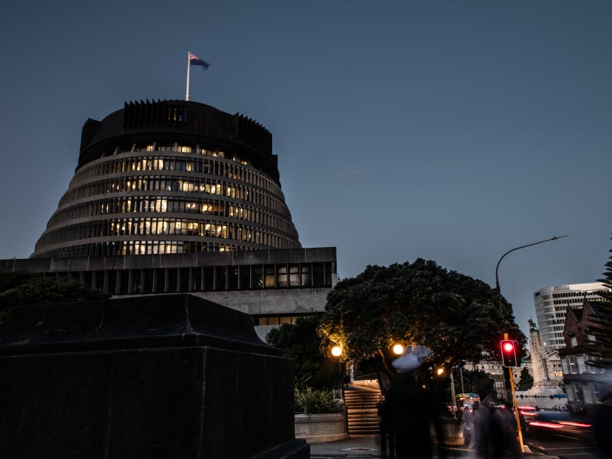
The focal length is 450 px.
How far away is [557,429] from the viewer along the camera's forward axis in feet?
105

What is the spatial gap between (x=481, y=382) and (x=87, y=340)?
8.32m

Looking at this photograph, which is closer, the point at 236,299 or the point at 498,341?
the point at 498,341

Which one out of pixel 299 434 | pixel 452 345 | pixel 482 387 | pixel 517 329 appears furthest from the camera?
pixel 517 329

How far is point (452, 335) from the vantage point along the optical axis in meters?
26.3

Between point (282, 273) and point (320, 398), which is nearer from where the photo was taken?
point (320, 398)

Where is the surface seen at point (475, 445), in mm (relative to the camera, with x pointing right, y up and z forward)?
(3437, -4378, 9096)

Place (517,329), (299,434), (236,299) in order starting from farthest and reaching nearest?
(236,299) > (517,329) > (299,434)

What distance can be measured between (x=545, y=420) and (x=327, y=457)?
28.8m

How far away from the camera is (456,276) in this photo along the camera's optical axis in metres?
33.7

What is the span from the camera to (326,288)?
5529cm

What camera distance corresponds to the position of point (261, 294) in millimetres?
54103

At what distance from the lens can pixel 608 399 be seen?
582cm

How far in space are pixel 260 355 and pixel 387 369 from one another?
27339mm

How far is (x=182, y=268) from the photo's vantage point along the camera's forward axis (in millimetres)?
56325

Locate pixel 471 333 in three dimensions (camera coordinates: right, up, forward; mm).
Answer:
(10071, -6373, 27448)

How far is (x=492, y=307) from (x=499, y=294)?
597 centimetres

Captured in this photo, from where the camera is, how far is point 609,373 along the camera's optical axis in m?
6.80

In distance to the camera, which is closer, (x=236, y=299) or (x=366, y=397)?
(x=366, y=397)

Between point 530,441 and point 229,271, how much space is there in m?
38.6

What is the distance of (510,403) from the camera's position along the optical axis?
1781 cm

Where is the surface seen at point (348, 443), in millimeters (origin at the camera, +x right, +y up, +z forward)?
(1911, -9637, 20132)

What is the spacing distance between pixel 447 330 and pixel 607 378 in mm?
20849
